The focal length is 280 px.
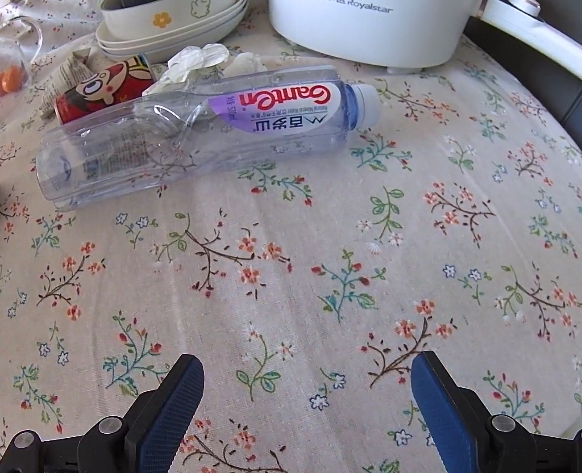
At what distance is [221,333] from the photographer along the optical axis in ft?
0.53

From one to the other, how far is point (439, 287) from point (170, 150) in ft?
0.59

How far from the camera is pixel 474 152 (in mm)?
233

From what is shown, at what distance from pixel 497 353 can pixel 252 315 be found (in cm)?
14.5

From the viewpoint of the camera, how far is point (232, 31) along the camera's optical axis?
1.031ft

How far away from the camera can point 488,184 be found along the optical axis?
0.22 m

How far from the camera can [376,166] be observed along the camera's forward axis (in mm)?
219

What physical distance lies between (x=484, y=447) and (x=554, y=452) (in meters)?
0.02

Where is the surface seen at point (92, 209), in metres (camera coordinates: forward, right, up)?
(0.202, -0.144, 0.022)

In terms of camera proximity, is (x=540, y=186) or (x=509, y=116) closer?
(x=540, y=186)

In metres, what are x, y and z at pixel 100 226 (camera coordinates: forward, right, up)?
(0.195, -0.131, 0.009)

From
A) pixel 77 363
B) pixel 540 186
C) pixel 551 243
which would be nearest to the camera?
pixel 77 363

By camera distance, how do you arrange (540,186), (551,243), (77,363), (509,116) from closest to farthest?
(77,363)
(551,243)
(540,186)
(509,116)

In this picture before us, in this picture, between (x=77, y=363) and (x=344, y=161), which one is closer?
(x=77, y=363)

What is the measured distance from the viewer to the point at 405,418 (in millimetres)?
139

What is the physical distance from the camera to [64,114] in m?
0.20

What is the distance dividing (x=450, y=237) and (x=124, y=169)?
21.0cm

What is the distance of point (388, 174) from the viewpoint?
216 millimetres

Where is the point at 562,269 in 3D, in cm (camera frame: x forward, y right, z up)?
(18.0, 20.5, -2.0)

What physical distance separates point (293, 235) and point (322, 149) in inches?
2.82

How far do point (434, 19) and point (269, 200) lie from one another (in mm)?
221

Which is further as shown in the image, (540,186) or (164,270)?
(540,186)

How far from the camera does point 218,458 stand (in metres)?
0.13
